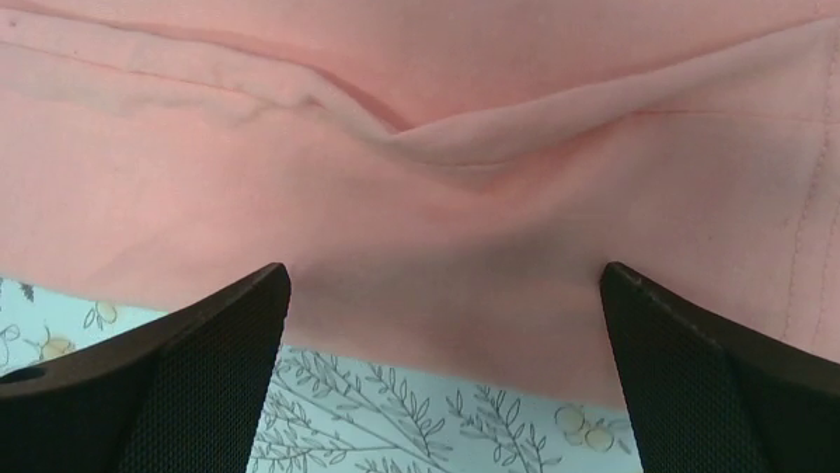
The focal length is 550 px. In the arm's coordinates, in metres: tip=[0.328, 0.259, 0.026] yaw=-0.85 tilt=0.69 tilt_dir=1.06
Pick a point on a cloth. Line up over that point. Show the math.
Cloth: at (438, 87)
Where the gripper would land: (457, 260)
Gap right in the picture ≈ -0.007 m
Gap up in the picture ≈ 0.050 m
Picture right, in the arm's axes = (cos(yaw), sin(yaw)) = (cos(-0.85), sin(-0.85)) = (0.660, -0.751)
Picture up, in the arm's axes = (-sin(yaw), cos(yaw)) = (0.751, 0.660)
Move = gap right * picture right + gap up * picture up = -0.007 * (0.660, -0.751) + 0.050 * (0.751, 0.660) = (0.033, 0.038) m
Target = tip + move = (0.328, 0.259) + (0.033, 0.038) = (0.361, 0.297) m
Length of the move = sqrt(0.033^2 + 0.038^2) = 0.050 m
Already lined up (within 0.02 m)? 0.050 >= 0.02, so no
